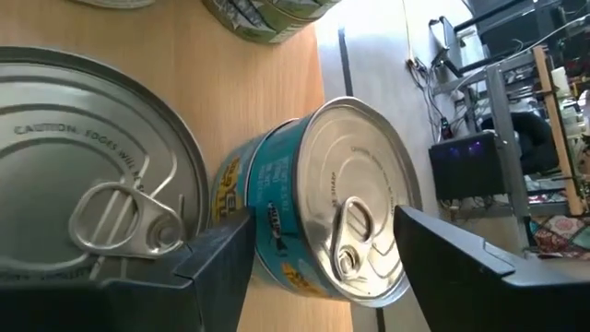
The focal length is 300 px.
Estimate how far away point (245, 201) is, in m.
0.117
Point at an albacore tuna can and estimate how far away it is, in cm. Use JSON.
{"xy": [333, 174], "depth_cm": 11.2}
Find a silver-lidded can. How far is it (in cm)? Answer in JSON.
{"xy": [97, 141], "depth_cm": 9.0}
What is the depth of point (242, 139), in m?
0.163
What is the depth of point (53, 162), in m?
0.082
